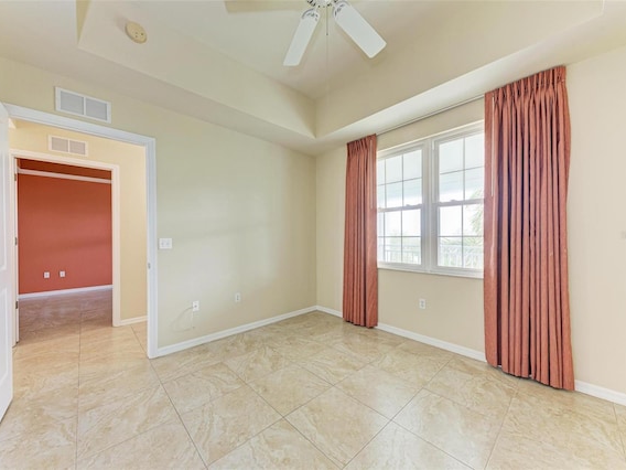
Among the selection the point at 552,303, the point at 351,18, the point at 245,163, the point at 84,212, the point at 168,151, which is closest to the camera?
the point at 351,18

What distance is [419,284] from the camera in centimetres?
306

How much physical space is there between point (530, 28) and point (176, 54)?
2.79m

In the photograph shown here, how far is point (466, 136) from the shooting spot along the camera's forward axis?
2715 millimetres

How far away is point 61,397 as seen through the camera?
193 centimetres

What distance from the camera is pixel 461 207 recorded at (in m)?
2.77

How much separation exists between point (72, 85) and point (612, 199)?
443 centimetres

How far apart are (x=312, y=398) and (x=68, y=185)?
6.94m

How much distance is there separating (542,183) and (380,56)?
193 centimetres

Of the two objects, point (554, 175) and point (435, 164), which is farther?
point (435, 164)

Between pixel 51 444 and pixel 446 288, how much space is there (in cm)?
336

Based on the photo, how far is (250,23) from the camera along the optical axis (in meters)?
2.28

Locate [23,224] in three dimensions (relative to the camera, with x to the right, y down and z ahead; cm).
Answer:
(-587, -21, 509)

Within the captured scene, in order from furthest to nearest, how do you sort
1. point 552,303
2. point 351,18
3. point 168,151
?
point 168,151 > point 552,303 > point 351,18

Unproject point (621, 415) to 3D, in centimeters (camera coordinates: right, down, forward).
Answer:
(209, 123, 180)

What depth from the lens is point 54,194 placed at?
543 centimetres

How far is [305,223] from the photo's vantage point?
13.7 feet

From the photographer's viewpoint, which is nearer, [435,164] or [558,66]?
[558,66]

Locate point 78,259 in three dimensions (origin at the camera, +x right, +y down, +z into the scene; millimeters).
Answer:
(-5313, 566, 5716)

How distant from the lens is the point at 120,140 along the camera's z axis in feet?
8.22

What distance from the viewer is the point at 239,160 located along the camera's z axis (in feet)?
11.0

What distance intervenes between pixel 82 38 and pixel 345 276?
11.5 ft

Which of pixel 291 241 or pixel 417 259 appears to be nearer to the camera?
pixel 417 259
